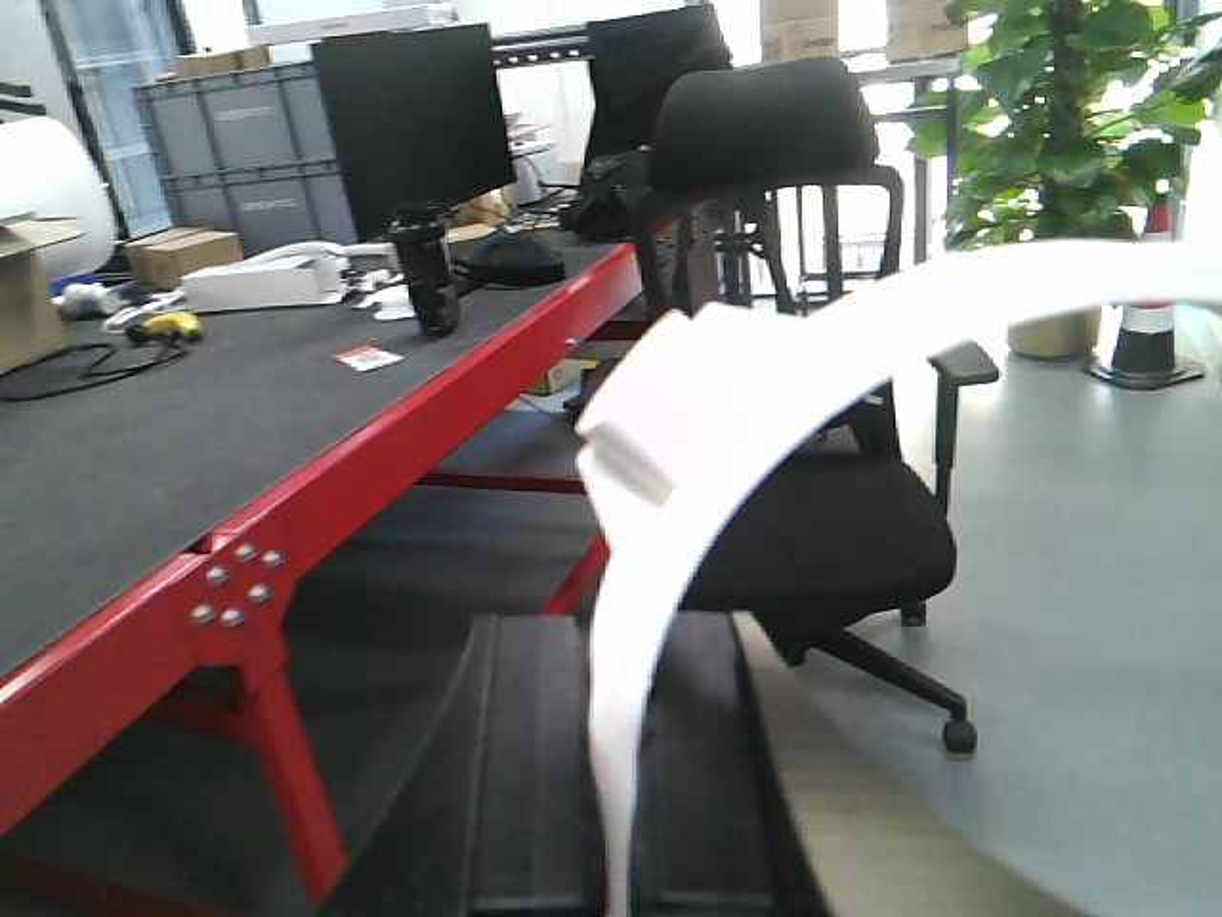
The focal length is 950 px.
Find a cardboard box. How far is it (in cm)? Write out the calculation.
Location: (31, 329)
Edges: (40, 224), (40, 358)
Size in the image = 358 − 224 = 134 px
True size ≈ 23.4 cm
Depth = focal length × true size ÷ size in the image = 950 × 23.4 ÷ 134 = 165.9 cm
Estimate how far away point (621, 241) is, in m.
1.896
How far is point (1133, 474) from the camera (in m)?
2.173
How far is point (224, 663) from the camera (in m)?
0.948
